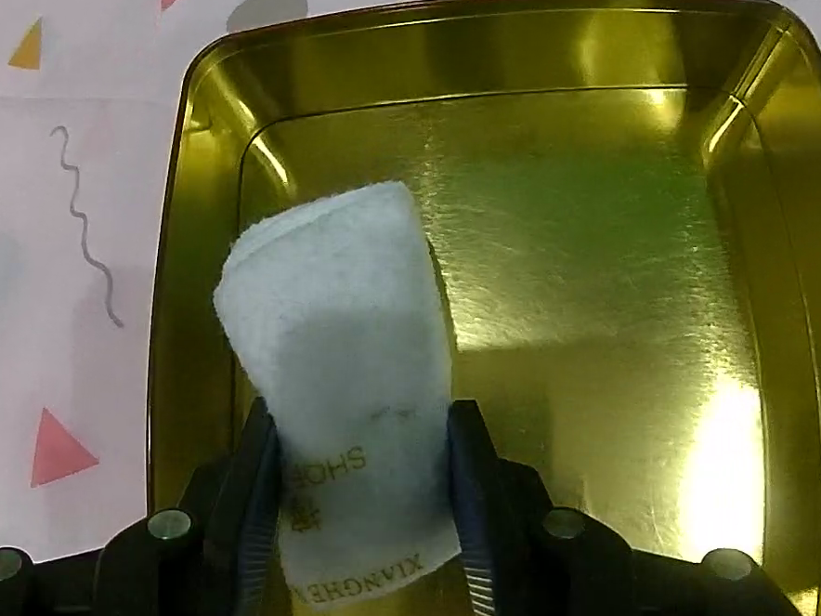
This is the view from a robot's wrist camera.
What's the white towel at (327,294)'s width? 36mm
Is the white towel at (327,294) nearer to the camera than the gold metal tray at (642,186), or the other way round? The white towel
